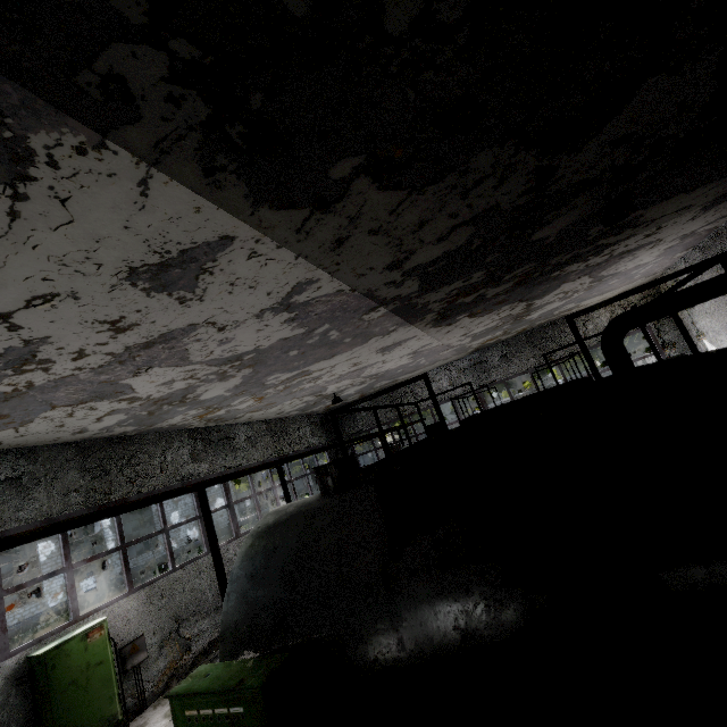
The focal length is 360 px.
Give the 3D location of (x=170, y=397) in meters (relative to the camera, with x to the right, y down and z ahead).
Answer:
(-4.76, 0.83, 8.98)

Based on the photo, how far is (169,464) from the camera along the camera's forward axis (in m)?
12.0

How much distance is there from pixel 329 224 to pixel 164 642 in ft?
38.8

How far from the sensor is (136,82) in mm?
2363

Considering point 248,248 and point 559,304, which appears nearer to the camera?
point 248,248

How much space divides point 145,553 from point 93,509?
2934cm

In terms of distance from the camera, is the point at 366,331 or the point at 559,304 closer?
the point at 366,331

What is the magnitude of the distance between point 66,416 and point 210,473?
6.27 metres

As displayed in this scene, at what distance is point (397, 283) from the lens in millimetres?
6945

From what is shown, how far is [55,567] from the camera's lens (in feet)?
88.2

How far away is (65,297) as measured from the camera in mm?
4129

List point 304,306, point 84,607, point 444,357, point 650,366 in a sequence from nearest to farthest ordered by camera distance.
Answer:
1. point 650,366
2. point 304,306
3. point 444,357
4. point 84,607

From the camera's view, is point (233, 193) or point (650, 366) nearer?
point (233, 193)

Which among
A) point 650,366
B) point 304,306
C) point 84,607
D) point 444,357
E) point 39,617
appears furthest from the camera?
point 84,607

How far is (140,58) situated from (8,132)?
1.03 m

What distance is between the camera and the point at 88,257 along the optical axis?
144 inches

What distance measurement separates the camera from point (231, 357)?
7.75m

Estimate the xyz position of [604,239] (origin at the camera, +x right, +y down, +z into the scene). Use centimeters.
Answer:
(570, -294, 858)

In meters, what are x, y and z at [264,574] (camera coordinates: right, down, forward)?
(-1.32, 2.80, 4.83)

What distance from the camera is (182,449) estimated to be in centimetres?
1268

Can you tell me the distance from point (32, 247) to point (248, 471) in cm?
459

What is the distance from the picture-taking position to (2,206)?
2.86 m

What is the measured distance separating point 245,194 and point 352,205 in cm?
126
